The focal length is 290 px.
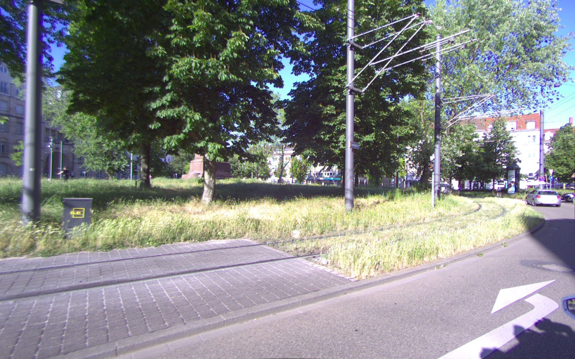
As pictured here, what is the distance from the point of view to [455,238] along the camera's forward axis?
7.38 metres

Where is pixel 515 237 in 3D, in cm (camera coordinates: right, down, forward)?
(681, 161, 891)

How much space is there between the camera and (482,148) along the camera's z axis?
59.3m

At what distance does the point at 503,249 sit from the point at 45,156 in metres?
93.5

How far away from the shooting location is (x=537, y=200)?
24.8 meters

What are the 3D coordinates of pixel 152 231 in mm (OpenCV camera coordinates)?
(-3286, 1154, 7066)

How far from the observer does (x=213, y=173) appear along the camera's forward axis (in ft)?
39.5

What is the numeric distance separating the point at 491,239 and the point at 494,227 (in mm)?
942

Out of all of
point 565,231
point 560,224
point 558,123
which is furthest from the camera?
point 558,123

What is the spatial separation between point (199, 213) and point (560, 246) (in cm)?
1005

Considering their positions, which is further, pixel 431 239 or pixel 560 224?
pixel 560 224

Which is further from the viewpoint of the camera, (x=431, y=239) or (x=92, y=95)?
(x=92, y=95)

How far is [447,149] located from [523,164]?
66.5 m

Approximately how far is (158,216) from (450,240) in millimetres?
7192

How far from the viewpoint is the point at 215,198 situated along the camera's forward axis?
13.1 meters

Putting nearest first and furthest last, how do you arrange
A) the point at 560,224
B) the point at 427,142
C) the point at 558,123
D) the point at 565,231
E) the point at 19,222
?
the point at 19,222 → the point at 565,231 → the point at 560,224 → the point at 427,142 → the point at 558,123

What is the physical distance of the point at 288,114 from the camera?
15087 mm

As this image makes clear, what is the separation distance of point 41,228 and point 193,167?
32.9 m

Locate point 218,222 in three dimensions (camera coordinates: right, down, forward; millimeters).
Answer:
(-2025, 1120, 8372)

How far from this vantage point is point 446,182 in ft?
255

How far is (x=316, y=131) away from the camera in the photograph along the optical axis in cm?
1394

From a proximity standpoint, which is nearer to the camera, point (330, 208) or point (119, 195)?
point (330, 208)

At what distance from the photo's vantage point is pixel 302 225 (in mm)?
9216
